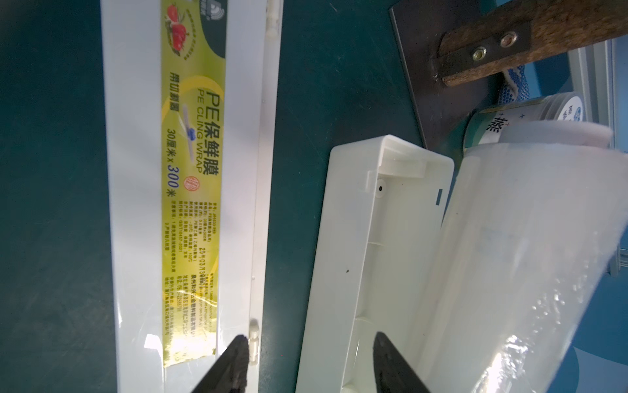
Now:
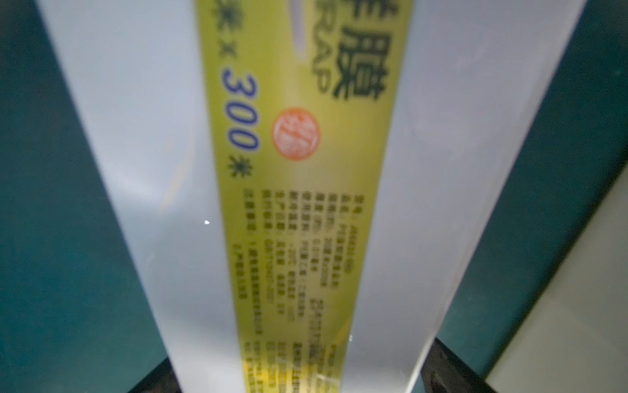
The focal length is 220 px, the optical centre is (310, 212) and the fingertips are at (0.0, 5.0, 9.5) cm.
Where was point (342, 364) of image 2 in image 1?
[217, 285]
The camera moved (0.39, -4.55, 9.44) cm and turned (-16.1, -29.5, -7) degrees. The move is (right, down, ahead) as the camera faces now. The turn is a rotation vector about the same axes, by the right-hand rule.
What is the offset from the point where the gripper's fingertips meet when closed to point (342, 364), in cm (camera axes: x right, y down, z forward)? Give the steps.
In image 1: (217, 285)
Lens distortion: small
Without the rotation = (217, 285) rotated by (16.1, 29.5, 7) degrees = (334, 213)
Shift in y = 213 - 364 = -151 px
Pixels from centre = 213 - 212 = 1 px
Depth = (focal length · move down - pixels from centre · move ahead) / shift = (220 · (-4.55) - 1 · 9.44) / (-151) = (-1001 - 9.44) / (-151) = -1010.44 / (-151) = 6.7 cm
Right of the camera ≈ 1.0 cm
Down from the camera ≈ 4.3 cm
From the fingertips = (right, down, depth) - fingertips = (1.0, 4.3, 6.7) - (0.0, 5.0, 9.5) = (1.0, -0.7, -2.8) cm
Is that point where the fingertips would close? no
